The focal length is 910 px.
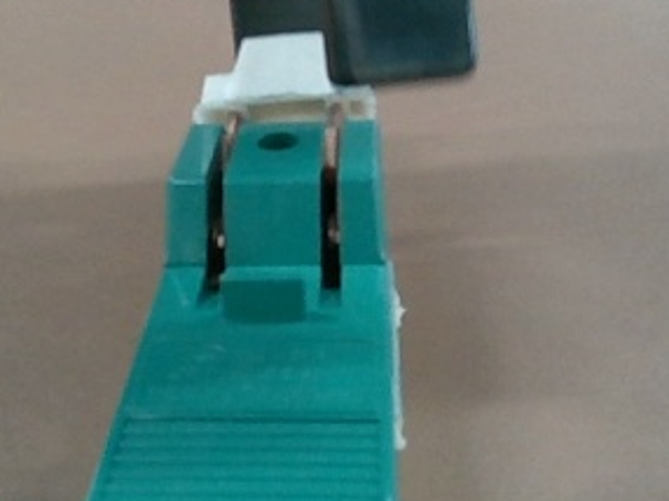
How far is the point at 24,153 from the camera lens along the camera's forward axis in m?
0.30

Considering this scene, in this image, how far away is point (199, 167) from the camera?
0.18 metres

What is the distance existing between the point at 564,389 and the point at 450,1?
0.289 ft

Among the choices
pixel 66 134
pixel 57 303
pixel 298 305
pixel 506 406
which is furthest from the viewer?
pixel 66 134

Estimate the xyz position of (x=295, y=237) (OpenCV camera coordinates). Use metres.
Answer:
(-0.008, -0.003, 0.171)

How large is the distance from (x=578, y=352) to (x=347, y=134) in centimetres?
6.9

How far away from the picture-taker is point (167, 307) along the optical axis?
6.47 inches

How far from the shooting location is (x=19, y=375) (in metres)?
0.20

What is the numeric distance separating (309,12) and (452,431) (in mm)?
103

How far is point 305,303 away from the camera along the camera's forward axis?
0.16 m

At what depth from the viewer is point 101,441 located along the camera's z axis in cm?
18.0

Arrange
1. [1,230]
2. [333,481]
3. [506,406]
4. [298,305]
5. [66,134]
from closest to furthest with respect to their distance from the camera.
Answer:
[333,481] → [298,305] → [506,406] → [1,230] → [66,134]

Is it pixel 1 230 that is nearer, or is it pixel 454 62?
pixel 454 62

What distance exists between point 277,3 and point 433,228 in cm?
7.5

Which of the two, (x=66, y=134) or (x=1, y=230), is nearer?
(x=1, y=230)

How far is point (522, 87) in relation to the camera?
335 mm

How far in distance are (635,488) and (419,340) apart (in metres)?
0.06

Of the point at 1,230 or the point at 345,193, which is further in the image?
the point at 1,230

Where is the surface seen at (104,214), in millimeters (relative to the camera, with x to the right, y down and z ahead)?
(-68, -11, 262)

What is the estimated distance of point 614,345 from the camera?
202 millimetres

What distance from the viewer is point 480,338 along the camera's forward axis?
20.6 centimetres

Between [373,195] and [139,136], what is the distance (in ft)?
0.53

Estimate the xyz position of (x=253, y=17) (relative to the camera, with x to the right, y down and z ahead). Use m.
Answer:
(-0.020, -0.056, 0.216)
